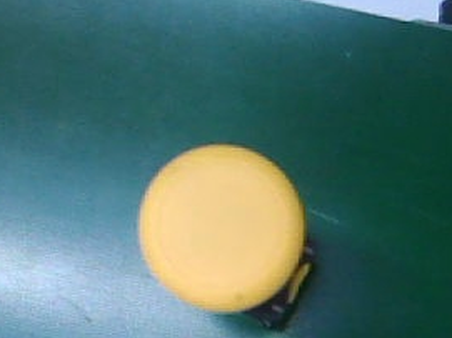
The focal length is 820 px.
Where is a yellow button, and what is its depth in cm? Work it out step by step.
Position in the image: (222, 217)
Edge pixels: (147, 189), (297, 264)
Apparent size = sqrt((297 - 147)**2 + (264 - 189)**2) = 168 px
Real size ~ 3.7 cm
Depth = focal length * real size / apparent size = 820 * 3.7 / 168 = 18.1 cm
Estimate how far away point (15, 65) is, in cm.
26.6
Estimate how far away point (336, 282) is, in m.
0.260
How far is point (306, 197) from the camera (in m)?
0.261
